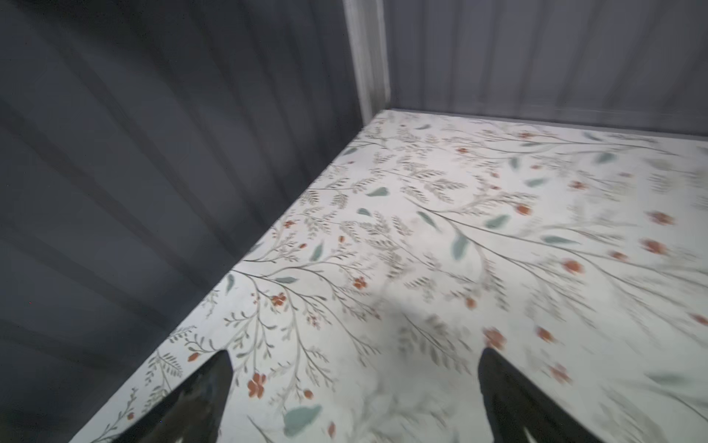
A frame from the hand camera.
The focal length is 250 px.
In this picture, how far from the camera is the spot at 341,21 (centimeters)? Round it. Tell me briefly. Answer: The spot at 341,21 is at a depth of 41 centimeters.
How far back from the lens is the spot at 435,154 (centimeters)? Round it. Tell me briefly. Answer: The distance between the lens and the spot at 435,154 is 38 centimeters.
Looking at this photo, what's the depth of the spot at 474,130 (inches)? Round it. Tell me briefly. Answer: The spot at 474,130 appears at a camera distance of 16 inches.
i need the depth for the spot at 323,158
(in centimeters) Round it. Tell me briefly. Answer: The range from the camera to the spot at 323,158 is 46 centimeters.
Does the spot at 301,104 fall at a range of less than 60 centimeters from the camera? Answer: Yes.
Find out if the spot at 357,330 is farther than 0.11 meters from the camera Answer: Yes.
